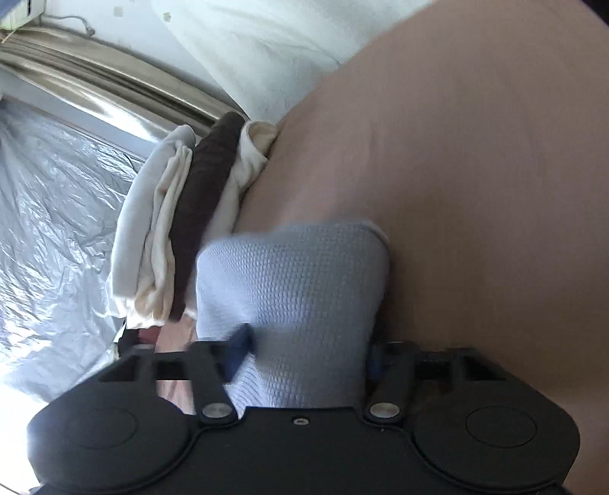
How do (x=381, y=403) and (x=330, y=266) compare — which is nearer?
(x=381, y=403)

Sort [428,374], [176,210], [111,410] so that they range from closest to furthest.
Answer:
[111,410], [428,374], [176,210]

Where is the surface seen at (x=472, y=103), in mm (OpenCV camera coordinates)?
(116, -108, 144)

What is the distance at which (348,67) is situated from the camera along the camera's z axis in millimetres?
361

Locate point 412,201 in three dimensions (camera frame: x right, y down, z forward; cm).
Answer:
(7.0, -3.9, 16.6)

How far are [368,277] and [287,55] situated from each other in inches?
26.88

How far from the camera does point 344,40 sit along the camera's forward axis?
18.58 inches

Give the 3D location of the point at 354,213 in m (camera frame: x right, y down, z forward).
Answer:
(0.041, -0.038, 0.210)

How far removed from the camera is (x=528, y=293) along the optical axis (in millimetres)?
87

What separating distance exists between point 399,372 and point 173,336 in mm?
596

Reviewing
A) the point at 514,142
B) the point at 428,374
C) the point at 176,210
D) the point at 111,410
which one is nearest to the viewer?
the point at 111,410

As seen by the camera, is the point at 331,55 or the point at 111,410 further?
the point at 331,55

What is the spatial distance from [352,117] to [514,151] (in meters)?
0.205

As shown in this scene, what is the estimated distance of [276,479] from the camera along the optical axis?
39 millimetres

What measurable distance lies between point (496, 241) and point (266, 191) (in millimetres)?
335

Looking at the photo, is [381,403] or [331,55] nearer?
[381,403]

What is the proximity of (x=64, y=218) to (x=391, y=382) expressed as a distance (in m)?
1.254

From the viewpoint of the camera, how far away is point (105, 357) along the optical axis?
80.7 cm

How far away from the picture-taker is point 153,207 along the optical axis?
369mm

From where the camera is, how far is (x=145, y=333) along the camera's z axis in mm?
753

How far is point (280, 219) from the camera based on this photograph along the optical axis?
32.0 cm

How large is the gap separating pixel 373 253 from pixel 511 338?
2.84 inches

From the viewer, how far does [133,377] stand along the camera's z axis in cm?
7.5
